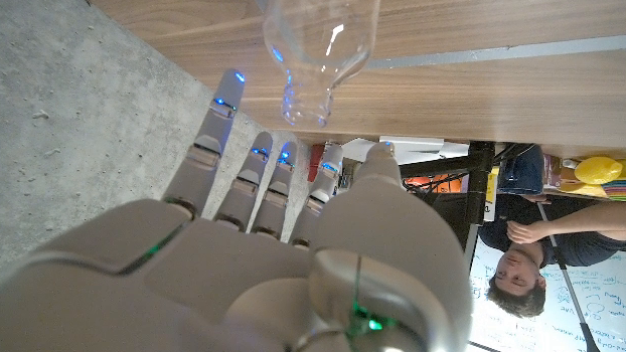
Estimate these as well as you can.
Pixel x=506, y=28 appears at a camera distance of 21 centimeters.
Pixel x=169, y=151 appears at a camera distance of 38 centimeters.
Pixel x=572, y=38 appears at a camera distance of 22 centimeters.
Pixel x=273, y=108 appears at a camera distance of 49 centimeters.
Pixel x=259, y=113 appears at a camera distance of 53 centimeters.
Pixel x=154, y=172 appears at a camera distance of 36 centimeters.
